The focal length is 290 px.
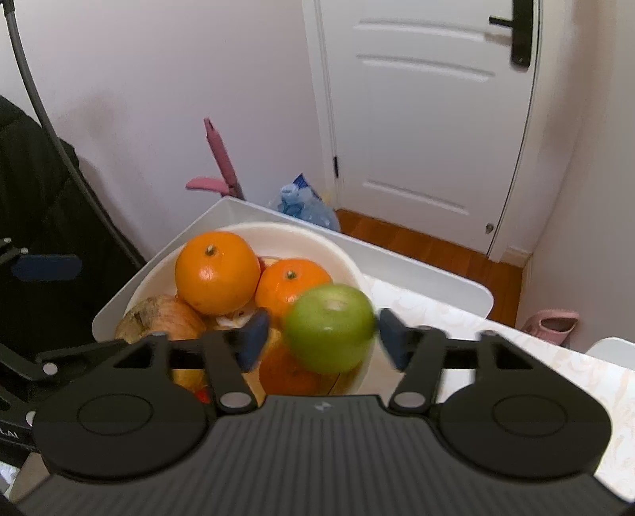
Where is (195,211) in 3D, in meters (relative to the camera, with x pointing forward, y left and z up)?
(0.824, 0.374, 0.096)

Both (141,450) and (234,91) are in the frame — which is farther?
(234,91)

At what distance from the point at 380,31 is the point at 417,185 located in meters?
0.643

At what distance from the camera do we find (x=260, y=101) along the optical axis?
892 millimetres

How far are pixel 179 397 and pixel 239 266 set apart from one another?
5.46 inches

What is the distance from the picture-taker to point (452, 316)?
21.3cm

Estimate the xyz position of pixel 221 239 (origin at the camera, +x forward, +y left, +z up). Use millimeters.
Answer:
(195, 68, 3)

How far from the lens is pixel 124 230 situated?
0.632 m

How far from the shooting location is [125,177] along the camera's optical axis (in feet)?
1.938

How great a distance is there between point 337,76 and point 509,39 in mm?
667

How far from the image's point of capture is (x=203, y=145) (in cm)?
76.8

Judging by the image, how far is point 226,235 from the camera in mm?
200

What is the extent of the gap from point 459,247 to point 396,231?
315 mm

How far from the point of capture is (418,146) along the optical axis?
105.4 cm

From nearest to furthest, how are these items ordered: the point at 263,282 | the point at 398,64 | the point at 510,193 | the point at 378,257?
the point at 263,282 < the point at 378,257 < the point at 398,64 < the point at 510,193

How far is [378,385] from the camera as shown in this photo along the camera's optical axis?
188 mm

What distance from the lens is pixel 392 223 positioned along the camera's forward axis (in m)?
1.405

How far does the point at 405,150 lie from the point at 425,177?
0.138 metres

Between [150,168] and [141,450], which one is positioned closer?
[141,450]

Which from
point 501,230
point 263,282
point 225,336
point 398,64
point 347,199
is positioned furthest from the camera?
point 347,199

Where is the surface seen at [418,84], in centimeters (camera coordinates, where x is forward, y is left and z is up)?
(88.1, -33.9, 55.2)

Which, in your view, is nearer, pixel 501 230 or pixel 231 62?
pixel 231 62

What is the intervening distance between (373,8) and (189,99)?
67.7cm
